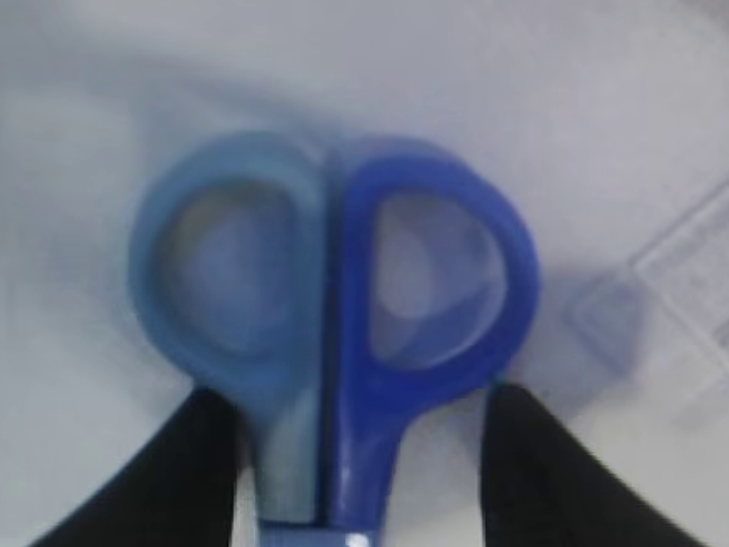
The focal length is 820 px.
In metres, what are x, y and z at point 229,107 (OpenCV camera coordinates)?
(-0.017, -0.021, 0.101)

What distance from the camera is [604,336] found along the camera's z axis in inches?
4.61

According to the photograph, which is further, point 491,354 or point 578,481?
point 491,354

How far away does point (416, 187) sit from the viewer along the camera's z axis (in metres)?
0.103

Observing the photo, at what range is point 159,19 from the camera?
96mm

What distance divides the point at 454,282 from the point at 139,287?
0.139ft

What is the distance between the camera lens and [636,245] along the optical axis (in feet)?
0.366

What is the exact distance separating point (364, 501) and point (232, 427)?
2.1 cm

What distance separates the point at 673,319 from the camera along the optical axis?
11.6 centimetres

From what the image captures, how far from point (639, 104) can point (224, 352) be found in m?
0.064

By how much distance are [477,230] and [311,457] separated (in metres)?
0.038

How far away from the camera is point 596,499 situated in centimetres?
8.9

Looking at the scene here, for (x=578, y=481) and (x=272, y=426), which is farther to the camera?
(x=272, y=426)

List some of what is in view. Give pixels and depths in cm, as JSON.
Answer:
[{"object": "blue scissors", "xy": [334, 296], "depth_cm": 10.9}]

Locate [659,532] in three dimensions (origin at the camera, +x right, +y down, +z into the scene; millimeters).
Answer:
(29, 25, 83)

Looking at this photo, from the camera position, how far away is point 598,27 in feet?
0.325

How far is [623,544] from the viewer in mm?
80
